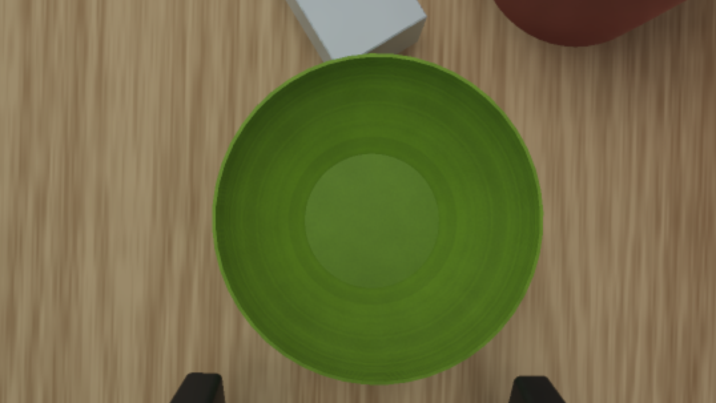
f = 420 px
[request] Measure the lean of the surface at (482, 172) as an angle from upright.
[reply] Around 36°.
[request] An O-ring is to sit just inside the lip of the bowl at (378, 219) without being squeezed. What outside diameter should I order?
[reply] Around 3.7 in.
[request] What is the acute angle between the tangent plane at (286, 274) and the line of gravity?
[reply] Around 40°.
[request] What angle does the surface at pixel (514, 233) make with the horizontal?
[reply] Around 63°.
